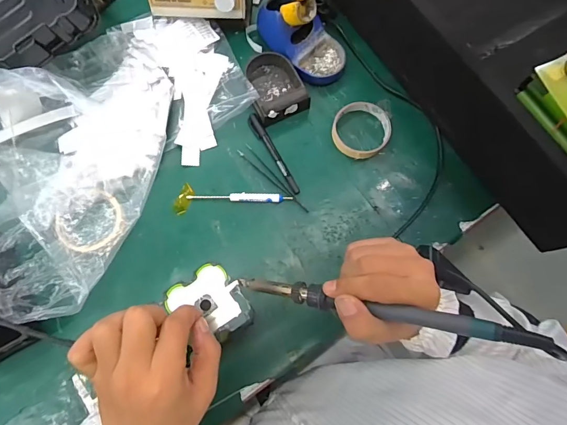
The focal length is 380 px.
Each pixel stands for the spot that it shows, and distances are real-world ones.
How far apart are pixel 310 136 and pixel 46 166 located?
382mm

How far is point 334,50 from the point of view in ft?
1.935

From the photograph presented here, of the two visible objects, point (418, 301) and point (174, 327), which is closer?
point (174, 327)

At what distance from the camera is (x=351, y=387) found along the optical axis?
16.19 inches

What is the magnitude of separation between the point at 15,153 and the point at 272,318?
1.380ft

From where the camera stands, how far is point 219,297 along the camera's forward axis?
0.366m

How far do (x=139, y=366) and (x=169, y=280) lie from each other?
25.1 cm

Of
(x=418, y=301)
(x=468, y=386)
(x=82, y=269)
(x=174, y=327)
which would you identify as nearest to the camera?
(x=174, y=327)

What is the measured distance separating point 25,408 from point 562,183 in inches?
26.89

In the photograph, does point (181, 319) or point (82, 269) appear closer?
point (181, 319)

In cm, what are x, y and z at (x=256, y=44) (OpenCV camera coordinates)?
(-4.4, -26.3, 59.4)

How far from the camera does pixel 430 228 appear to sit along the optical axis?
0.535 m

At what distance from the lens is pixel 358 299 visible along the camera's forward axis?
0.996 feet

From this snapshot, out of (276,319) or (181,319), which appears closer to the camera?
(181,319)

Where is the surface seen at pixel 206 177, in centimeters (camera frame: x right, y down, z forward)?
(-11.2, -5.1, 54.2)

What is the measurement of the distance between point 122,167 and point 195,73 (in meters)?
0.183

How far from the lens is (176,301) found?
1.176 ft

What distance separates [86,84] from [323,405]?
524mm

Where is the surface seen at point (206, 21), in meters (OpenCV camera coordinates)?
(-0.120, -0.297, 0.583)

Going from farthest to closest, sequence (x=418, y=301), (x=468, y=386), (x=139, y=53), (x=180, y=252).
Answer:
(x=139, y=53), (x=180, y=252), (x=468, y=386), (x=418, y=301)

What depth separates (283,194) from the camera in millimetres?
535

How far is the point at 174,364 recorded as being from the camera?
268 millimetres

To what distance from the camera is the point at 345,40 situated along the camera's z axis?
59.8 centimetres
